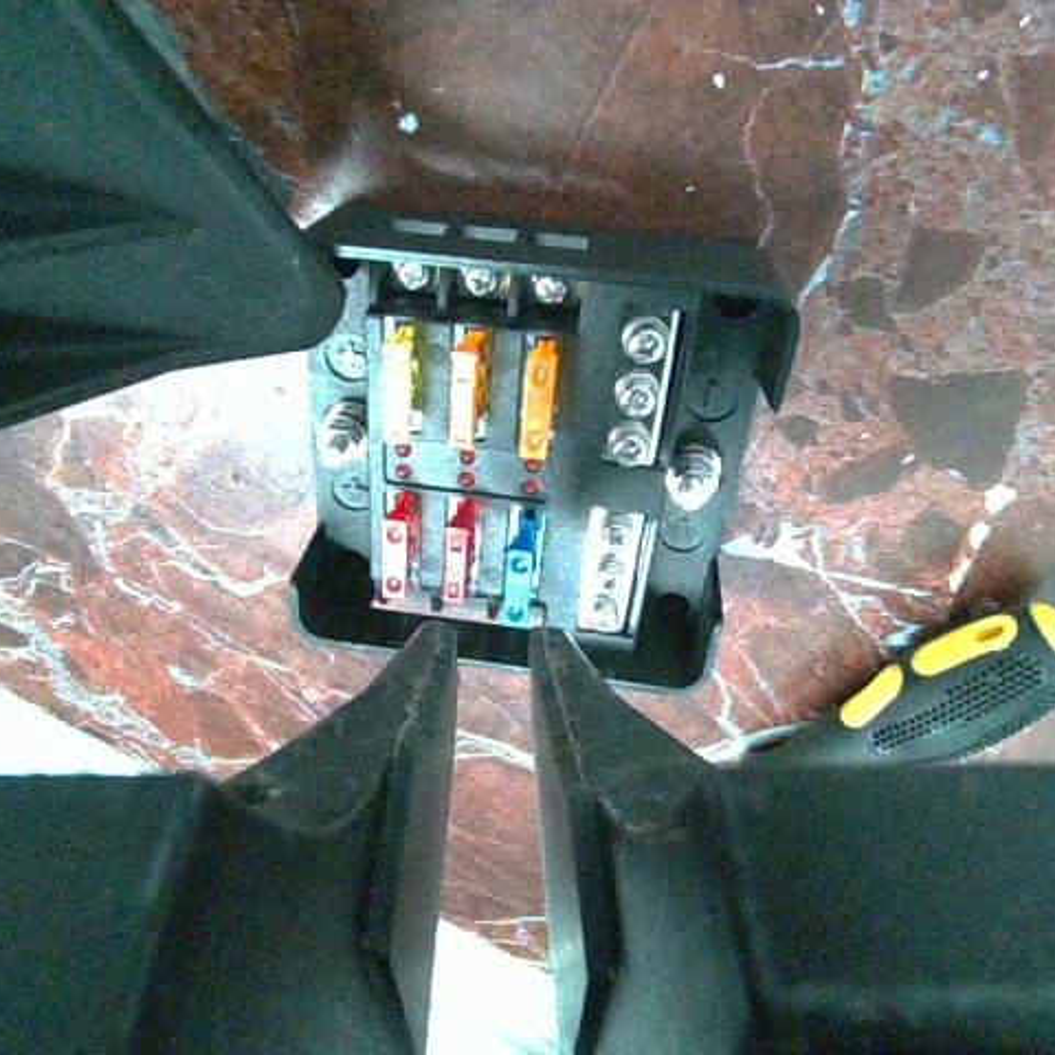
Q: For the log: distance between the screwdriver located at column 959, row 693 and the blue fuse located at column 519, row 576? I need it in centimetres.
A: approx. 9.7 cm
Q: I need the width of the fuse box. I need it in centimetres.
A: approx. 8.4 cm
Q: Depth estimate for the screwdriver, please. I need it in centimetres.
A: approx. 18.1 cm
